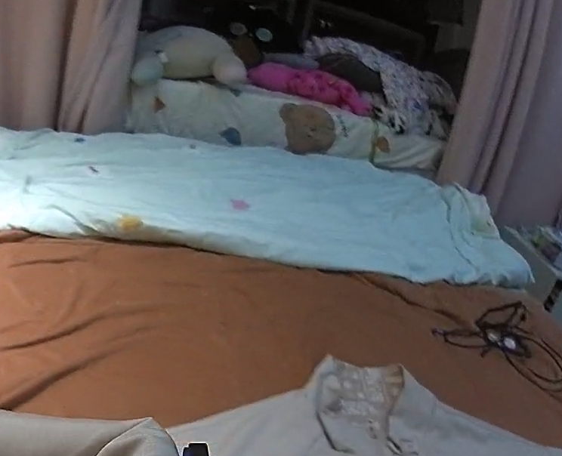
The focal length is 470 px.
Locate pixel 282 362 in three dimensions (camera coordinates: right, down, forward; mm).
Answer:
(4, 190, 646)

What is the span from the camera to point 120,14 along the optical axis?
122.8cm

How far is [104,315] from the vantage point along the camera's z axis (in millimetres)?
627

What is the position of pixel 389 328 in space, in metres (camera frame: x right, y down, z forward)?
(0.196, 0.169, 0.800)

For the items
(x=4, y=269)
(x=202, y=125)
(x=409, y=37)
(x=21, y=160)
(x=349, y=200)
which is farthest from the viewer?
(x=409, y=37)

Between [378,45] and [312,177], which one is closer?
[312,177]

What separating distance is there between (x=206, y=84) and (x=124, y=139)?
0.371 meters

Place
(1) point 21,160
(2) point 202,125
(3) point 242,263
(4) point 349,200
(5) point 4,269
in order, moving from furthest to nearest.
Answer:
(2) point 202,125, (4) point 349,200, (1) point 21,160, (3) point 242,263, (5) point 4,269

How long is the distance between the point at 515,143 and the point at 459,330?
1.096 meters

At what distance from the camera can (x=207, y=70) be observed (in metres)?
1.486

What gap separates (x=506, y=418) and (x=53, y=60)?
4.796 feet

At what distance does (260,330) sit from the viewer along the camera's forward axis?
2.290ft

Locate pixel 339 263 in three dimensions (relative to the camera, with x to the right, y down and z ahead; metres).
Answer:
(0.118, 0.067, 0.932)

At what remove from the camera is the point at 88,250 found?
2.536 ft

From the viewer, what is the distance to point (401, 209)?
124.3 centimetres

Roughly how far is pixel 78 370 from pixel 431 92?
5.758 ft

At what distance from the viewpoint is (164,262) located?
31.57 inches

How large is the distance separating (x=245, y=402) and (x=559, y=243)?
4.930 feet

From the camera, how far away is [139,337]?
1.991 ft

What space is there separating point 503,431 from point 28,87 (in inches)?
58.84

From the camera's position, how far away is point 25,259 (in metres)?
0.706

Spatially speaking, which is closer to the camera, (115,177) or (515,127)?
(115,177)

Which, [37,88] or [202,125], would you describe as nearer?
[37,88]
